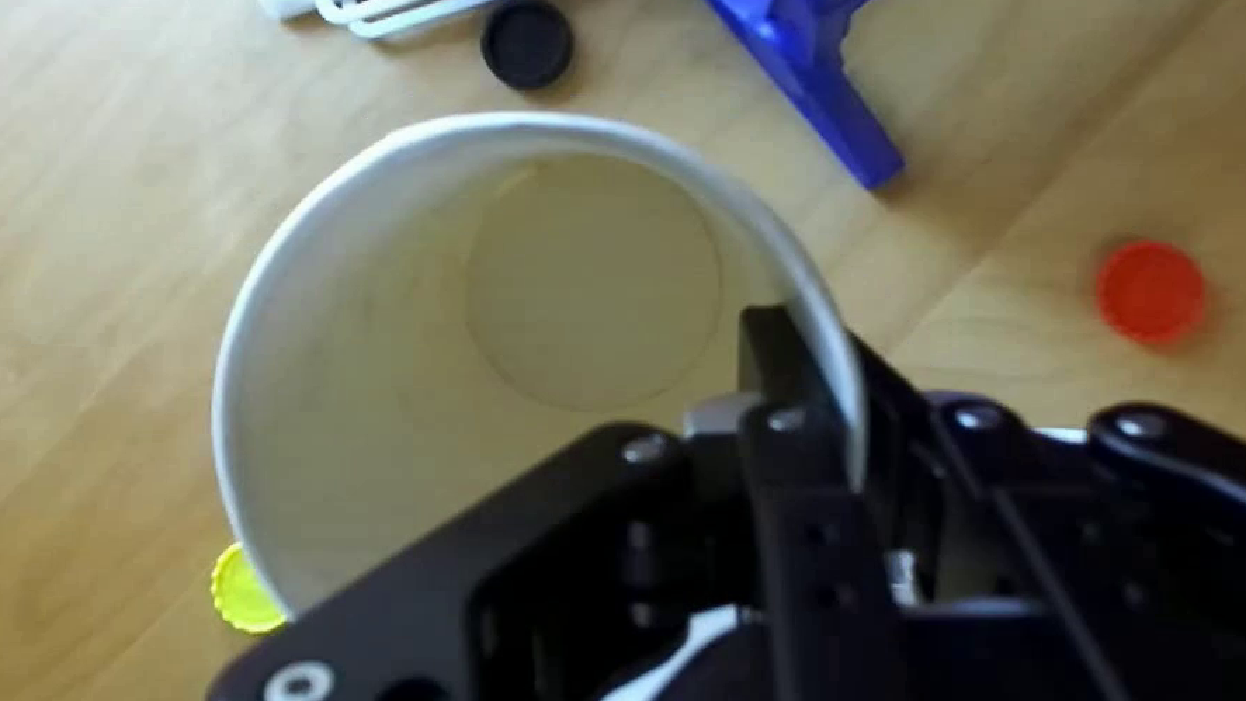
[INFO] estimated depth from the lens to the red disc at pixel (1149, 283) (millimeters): 330
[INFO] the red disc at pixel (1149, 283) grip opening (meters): 0.033
